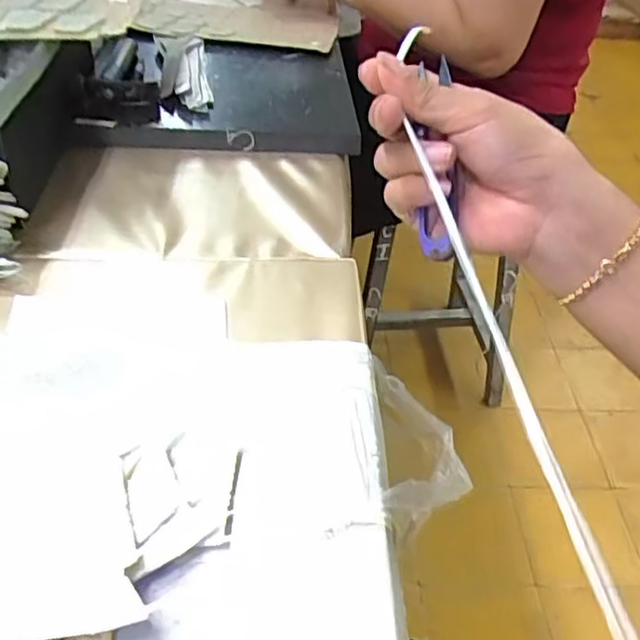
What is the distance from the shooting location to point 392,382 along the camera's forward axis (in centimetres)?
50.9

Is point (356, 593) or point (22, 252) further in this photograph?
point (22, 252)

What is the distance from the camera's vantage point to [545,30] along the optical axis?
910mm

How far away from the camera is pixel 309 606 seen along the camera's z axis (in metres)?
0.332

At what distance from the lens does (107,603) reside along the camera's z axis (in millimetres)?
306

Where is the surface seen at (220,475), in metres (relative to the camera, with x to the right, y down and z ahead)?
(-0.056, 0.088, 0.382)

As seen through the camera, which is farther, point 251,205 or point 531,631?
point 531,631

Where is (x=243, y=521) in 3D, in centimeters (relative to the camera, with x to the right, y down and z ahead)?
(-4.1, 10.7, 35.8)

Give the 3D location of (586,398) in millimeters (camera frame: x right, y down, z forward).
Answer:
(578, 170, 1462)

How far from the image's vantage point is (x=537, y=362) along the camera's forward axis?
1442mm

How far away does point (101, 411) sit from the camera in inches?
16.04

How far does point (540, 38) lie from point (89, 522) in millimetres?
859

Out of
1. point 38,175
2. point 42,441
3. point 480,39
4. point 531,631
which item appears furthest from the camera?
point 531,631

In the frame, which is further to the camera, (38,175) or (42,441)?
(38,175)

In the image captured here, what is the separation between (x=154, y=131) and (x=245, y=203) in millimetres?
141

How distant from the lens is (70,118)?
0.662 m

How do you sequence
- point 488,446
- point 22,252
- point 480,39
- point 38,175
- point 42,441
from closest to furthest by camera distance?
1. point 42,441
2. point 22,252
3. point 38,175
4. point 480,39
5. point 488,446

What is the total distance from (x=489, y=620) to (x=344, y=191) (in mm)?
828

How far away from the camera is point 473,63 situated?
2.922 feet

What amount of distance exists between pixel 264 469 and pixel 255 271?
0.624 feet

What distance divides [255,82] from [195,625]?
0.609 m

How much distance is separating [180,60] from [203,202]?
25.3 cm

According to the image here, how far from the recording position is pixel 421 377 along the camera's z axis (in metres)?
1.450
